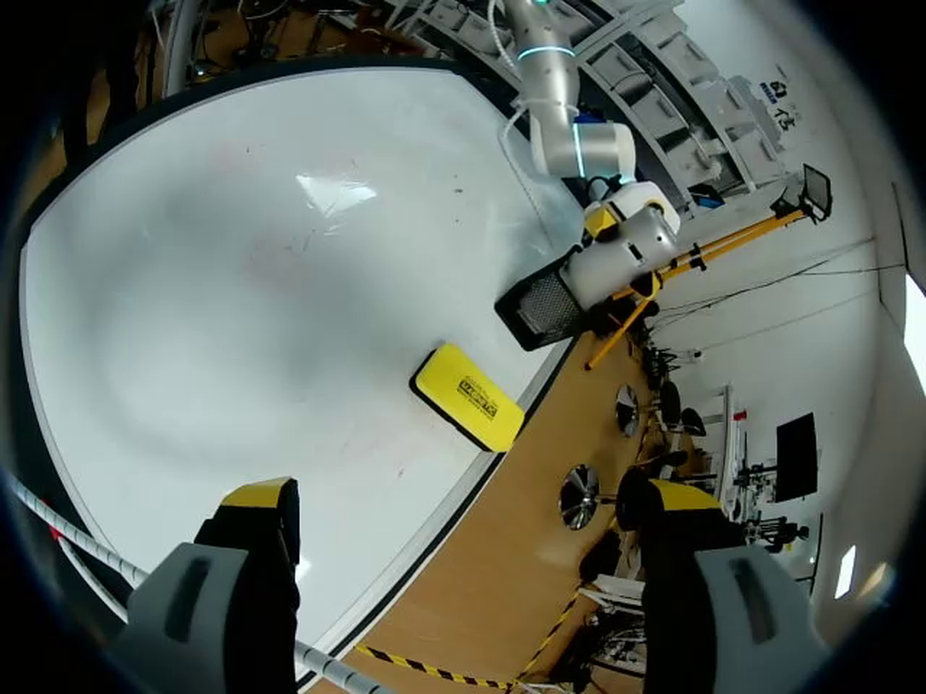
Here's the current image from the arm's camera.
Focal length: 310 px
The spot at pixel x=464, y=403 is 1.0 in above the table.
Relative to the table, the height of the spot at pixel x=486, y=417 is 1.0 in.
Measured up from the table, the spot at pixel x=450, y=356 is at 1.0 in.
